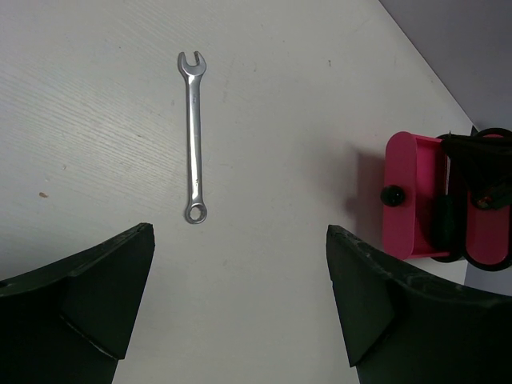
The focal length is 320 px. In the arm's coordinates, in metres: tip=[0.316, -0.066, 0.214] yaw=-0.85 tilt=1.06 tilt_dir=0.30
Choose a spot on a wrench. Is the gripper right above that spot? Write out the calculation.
Wrench: at (193, 74)
Going straight down, the gripper lands at: (126, 217)
Gap right in the picture ≈ 0.064 m
Gap up in the picture ≈ 0.157 m
Picture right, in the arm's axes = (cos(yaw), sin(yaw)) = (cos(-0.85), sin(-0.85)) = (0.660, -0.751)
Picture up, in the arm's axes = (-sin(yaw), cos(yaw)) = (0.751, 0.660)
Move = gap right * picture right + gap up * picture up = 0.064 * (0.660, -0.751) + 0.157 * (0.751, 0.660) = (0.160, 0.056) m
New position = tip + move = (0.316, -0.066) + (0.160, 0.056) = (0.476, -0.010) m
Length of the move = sqrt(0.160^2 + 0.056^2) = 0.170 m
Lined up (within 0.02 m)? 0.170 >= 0.02, so no
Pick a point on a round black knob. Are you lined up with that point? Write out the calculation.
Round black knob: at (392, 195)
Going straight down, the gripper lands at: (126, 217)
Gap right in the picture ≈ 0.319 m
Gap up in the picture ≈ 0.027 m
Picture right, in the arm's axes = (cos(yaw), sin(yaw)) = (cos(-0.85), sin(-0.85)) = (0.660, -0.751)
Picture up, in the arm's axes = (-sin(yaw), cos(yaw)) = (0.751, 0.660)
Move = gap right * picture right + gap up * picture up = 0.319 * (0.660, -0.751) + 0.027 * (0.751, 0.660) = (0.231, -0.222) m
New position = tip + move = (0.316, -0.066) + (0.231, -0.222) = (0.547, -0.288) m
Length of the move = sqrt(0.231^2 + (-0.222)^2) = 0.320 m
Lined up (within 0.02 m)? 0.320 >= 0.02, so no
